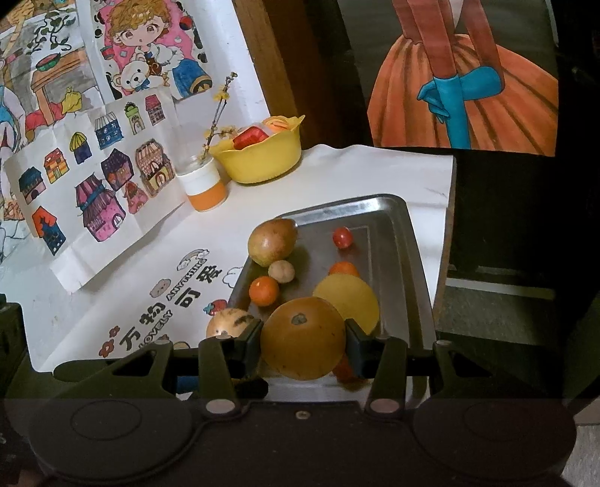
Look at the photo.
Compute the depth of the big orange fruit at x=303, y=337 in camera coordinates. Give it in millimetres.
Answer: Depth: 120 mm.
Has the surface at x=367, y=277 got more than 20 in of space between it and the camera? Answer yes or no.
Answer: No
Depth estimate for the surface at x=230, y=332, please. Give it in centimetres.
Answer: Close to 23.1 cm.
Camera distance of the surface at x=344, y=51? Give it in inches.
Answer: That's 24.9 in.
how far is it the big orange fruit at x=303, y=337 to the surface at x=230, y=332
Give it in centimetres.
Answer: That's roughly 13.0 cm.
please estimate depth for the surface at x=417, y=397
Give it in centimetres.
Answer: About 15.5 cm.
